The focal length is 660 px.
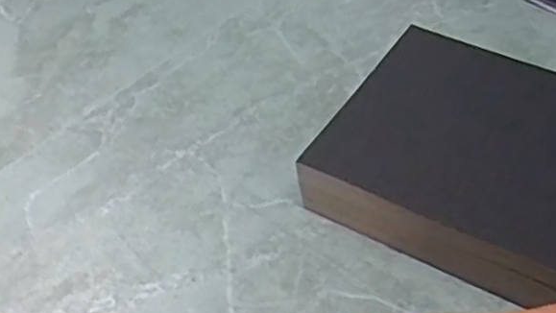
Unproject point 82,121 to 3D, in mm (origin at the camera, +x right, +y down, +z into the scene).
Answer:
(-244, -44, 840)

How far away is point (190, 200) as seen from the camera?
730 mm

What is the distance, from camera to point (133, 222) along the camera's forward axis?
71.5cm

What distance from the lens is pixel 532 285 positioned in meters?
0.58

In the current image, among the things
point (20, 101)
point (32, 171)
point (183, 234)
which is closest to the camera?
point (183, 234)

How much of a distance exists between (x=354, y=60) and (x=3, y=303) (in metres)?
0.50

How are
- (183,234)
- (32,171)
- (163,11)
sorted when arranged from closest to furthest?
1. (183,234)
2. (32,171)
3. (163,11)

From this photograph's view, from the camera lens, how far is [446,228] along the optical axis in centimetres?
58.9

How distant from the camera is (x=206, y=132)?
2.639 ft

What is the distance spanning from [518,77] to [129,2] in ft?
1.95

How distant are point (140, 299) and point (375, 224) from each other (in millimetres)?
238

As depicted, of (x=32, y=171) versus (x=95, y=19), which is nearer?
(x=32, y=171)

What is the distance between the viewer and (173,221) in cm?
70.5

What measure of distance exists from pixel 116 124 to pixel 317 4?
346 mm

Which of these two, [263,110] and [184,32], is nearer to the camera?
[263,110]

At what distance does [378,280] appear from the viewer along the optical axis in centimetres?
63.7

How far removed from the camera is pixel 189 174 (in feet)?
2.49

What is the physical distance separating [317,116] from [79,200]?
0.942 ft

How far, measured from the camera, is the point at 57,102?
87.5 centimetres

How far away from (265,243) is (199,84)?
0.914 feet

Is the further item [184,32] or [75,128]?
[184,32]

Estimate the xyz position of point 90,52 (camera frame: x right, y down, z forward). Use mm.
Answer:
(-262, -147, 944)

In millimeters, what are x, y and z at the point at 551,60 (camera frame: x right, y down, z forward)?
(363, -128, 860)
